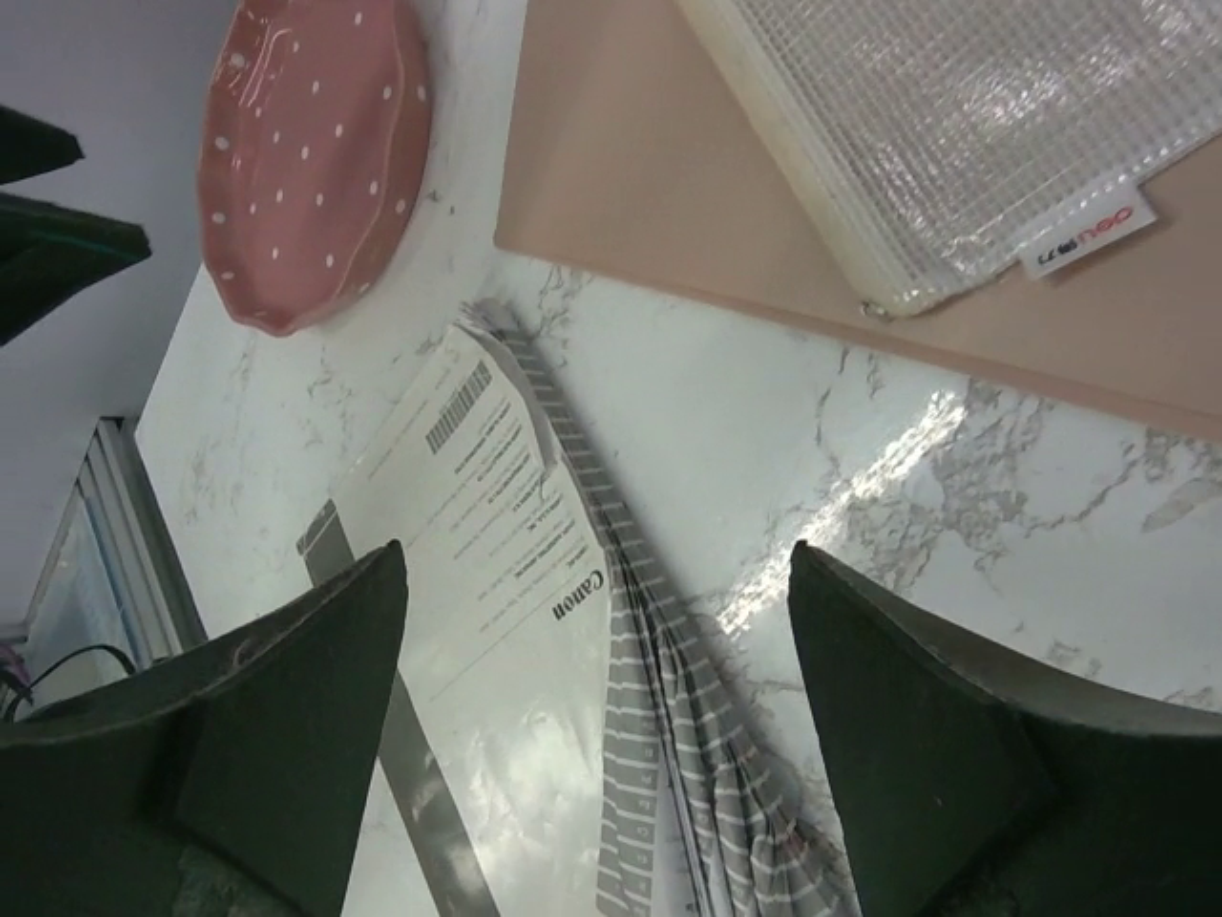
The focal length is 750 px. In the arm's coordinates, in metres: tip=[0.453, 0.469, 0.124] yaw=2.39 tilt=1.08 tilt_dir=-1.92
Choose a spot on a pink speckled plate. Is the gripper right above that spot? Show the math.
Pink speckled plate: at (319, 100)
Going straight down, the gripper lands at: (793, 547)
Gap right in the picture ≈ -0.239 m
Gap up in the picture ≈ 0.222 m
Picture right, in the arm's axes = (cos(yaw), sin(yaw)) = (cos(2.39), sin(2.39)) = (-0.731, 0.683)
Picture up, in the arm's axes = (-sin(yaw), cos(yaw)) = (-0.683, -0.731)
Move = gap right × picture right + gap up × picture up = -0.239 × (-0.731, 0.683) + 0.222 × (-0.683, -0.731) = (0.023, -0.326) m
New position = tip + move = (0.453, 0.469) + (0.023, -0.326) = (0.476, 0.143) m
Distance to move = √(0.023² + (-0.326)²) = 0.327 m
Lined up (within 0.02 m)? 0.327 ≥ 0.02, so no
